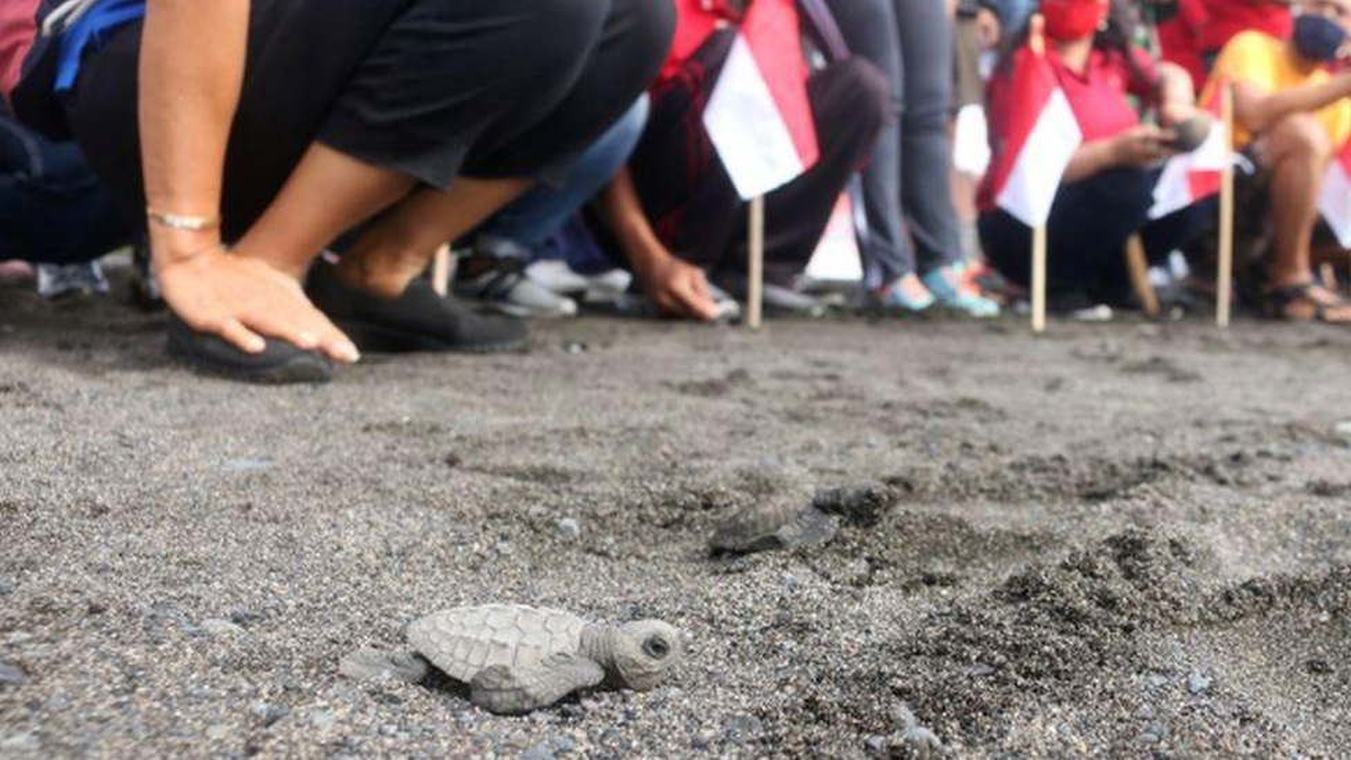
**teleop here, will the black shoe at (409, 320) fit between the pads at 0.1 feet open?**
no

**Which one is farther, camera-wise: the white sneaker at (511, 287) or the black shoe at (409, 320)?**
The white sneaker.

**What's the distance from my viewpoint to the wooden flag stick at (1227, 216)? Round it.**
I'd estimate 11 feet.

